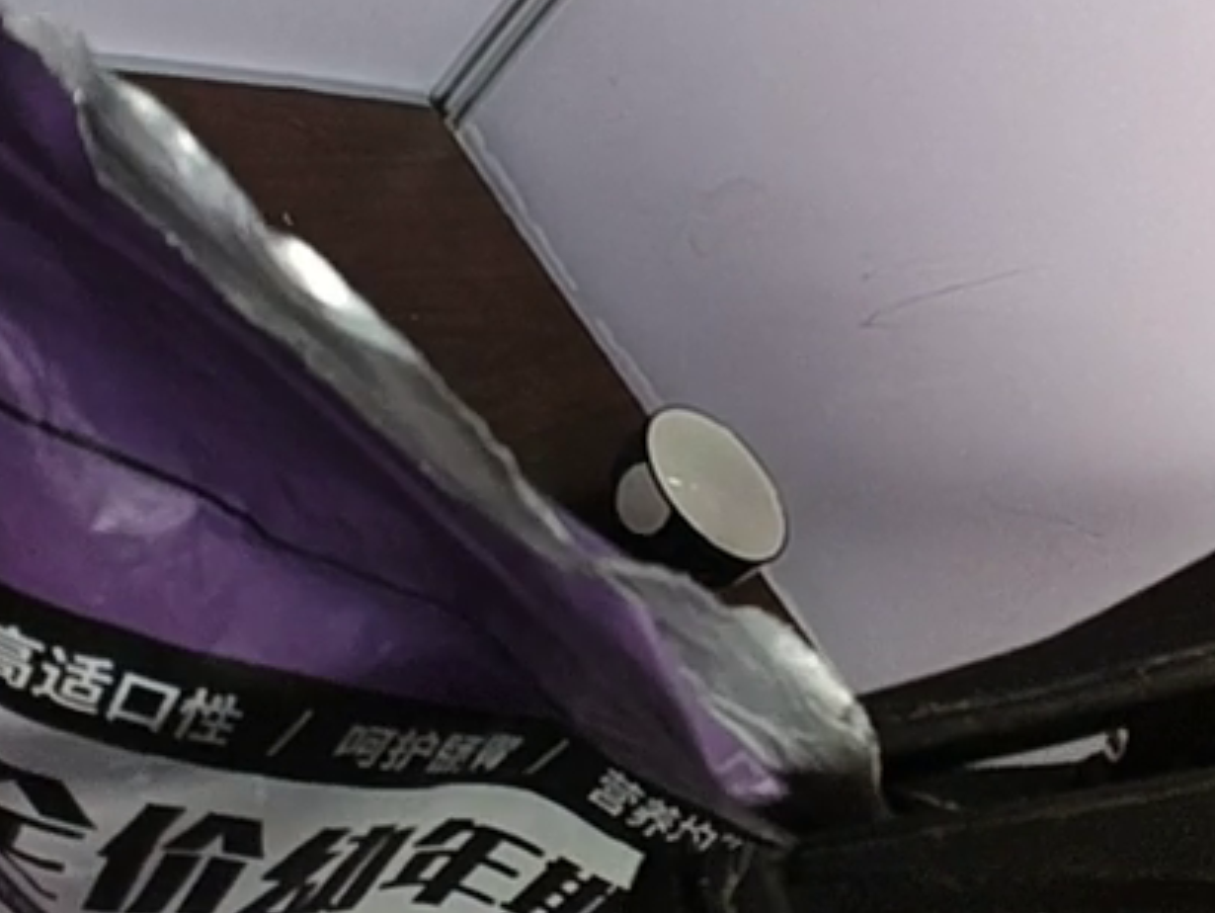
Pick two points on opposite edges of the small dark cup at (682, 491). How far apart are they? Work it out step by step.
Physical size ≈ 10.2 cm
Edges: (632, 441), (758, 567)
Size in the image = √((758 − 632)² + (567 − 441)²) = 178 px
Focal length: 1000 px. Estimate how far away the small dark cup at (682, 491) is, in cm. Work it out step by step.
Depth = focal length × physical size / size in the image = 1000 × 10.2 / 178 = 57.3 cm
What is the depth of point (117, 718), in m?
0.10
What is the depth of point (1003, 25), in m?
0.62
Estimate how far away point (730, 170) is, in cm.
72.9
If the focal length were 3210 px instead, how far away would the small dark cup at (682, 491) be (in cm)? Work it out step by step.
Depth = focal length × physical size / size in the image = 3210 × 10.2 / 178 = 183.9 cm
